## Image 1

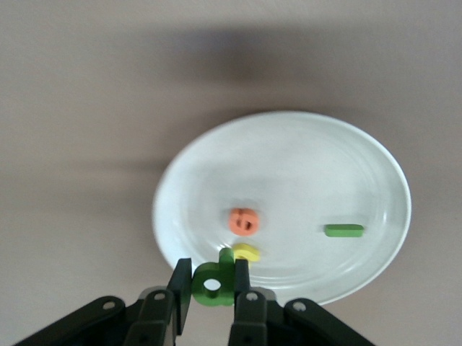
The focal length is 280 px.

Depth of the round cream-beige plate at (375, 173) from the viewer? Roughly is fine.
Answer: About 21 cm from the camera.
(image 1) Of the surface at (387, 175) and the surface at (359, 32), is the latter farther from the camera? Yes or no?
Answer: No
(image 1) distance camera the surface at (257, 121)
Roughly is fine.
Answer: Somewhere near 19 cm.
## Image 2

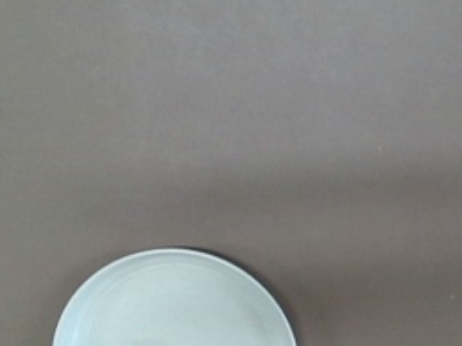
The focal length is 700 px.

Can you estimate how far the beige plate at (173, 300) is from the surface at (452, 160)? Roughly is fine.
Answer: Around 25 cm, point to point.
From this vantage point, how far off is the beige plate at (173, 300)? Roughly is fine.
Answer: I'd say 56 cm.
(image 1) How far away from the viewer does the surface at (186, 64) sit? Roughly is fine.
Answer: Maybe 19 cm.
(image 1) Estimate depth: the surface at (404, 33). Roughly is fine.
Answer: Somewhere near 17 cm.
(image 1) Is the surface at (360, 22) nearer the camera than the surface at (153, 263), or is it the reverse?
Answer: That's the surface at (360, 22).
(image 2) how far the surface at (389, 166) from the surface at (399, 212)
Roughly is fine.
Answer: That's roughly 4 cm.
